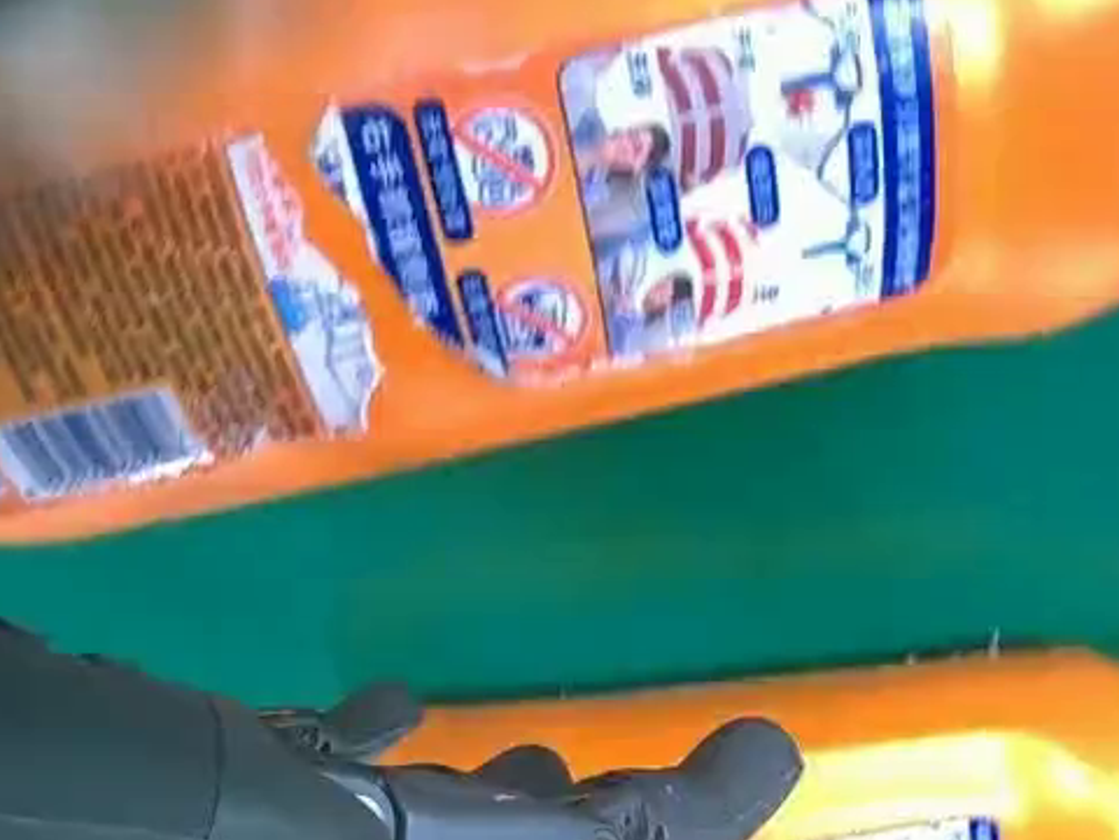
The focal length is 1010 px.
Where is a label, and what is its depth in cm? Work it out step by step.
Location: (637, 199)
Opposite edges: (377, 256), (932, 130)
Size in the image = √((932 − 377)² + (256 − 130)²) = 569 px
True size ≈ 8.0 cm
Depth = focal length × true size / size in the image = 1010 × 8.0 / 569 = 14.2 cm
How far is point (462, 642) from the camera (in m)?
0.277
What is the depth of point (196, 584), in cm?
26.3
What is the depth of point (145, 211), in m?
0.136
